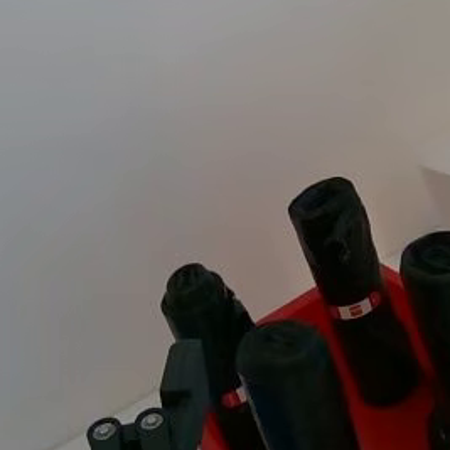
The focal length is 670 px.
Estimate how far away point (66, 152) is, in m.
0.475
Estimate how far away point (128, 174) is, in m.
0.500
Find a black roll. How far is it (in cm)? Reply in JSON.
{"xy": [327, 214], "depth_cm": 39.2}
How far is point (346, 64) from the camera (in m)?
0.576
